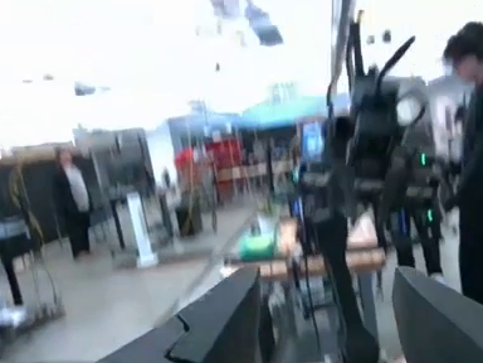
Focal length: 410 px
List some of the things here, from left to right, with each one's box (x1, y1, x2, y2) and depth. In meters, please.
1. black computer monitor: [107, 159, 151, 190], 5.519 m
2. white pedestal stand: [126, 192, 158, 268], 5.641 m
3. green object: [239, 232, 277, 261], 2.185 m

